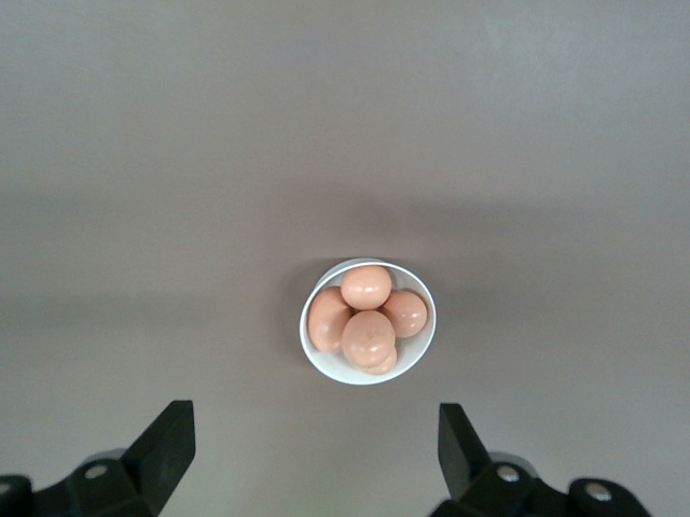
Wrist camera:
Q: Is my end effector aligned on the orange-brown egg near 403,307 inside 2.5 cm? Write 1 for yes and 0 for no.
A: 0
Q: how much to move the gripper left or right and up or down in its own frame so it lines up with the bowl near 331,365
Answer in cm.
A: 0.2 cm to the left / 5.8 cm down
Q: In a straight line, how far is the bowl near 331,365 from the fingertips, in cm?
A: about 21.0 cm
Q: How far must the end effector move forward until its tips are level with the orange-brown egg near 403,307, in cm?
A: about 19.3 cm
